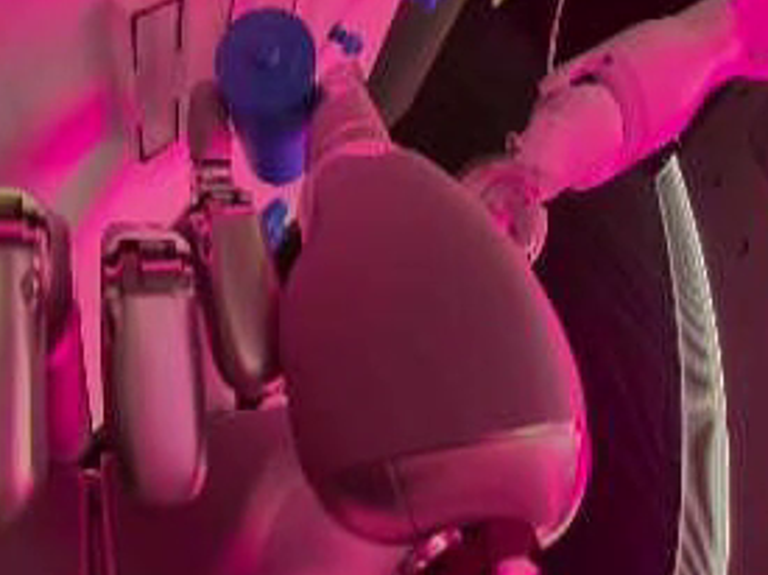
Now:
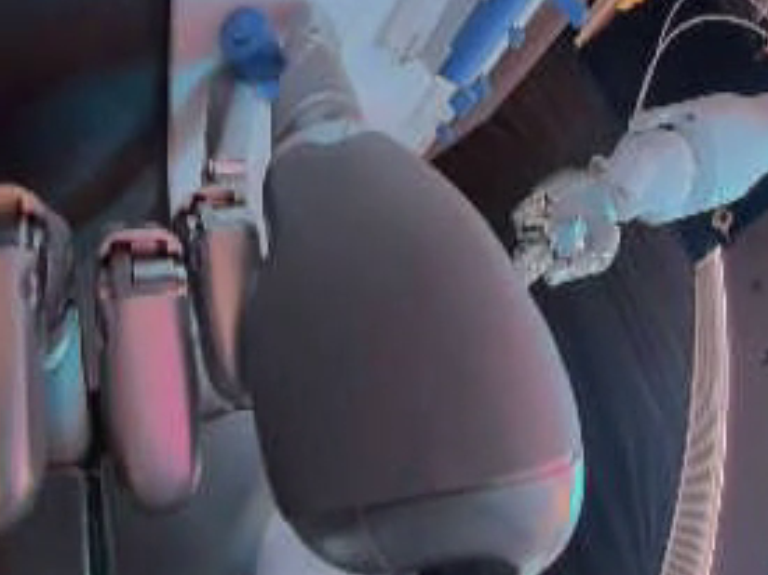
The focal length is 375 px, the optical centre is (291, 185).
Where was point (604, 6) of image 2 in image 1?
out of view
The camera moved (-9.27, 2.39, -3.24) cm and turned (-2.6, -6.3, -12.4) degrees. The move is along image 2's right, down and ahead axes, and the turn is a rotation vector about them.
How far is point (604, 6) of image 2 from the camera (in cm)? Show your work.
Match in image 1: out of view, so can't triangulate
Depth ~ 119.0 cm
